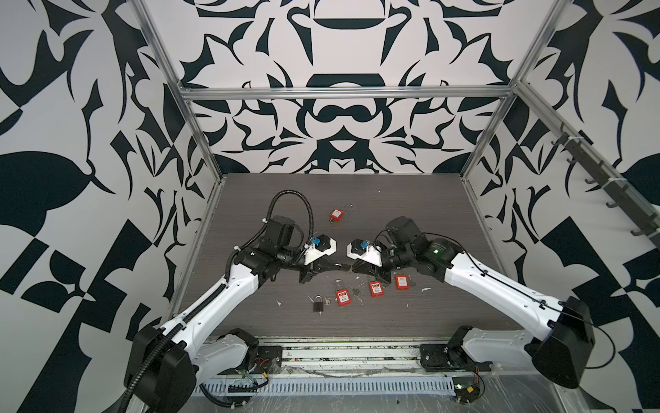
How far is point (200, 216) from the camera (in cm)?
115.1
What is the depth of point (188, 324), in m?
0.433
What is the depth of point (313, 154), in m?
1.202
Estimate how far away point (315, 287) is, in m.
0.897
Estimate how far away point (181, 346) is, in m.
0.407
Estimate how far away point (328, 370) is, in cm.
74.6
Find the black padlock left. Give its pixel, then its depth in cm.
(318, 306), 85.2 cm
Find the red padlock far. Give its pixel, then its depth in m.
(337, 213), 1.081 m
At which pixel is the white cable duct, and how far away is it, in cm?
(328, 386), 71.5 cm
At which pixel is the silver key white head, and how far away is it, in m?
(356, 292), 0.884 m
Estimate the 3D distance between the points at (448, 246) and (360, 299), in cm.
41.7
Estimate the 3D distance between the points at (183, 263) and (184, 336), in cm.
67.2
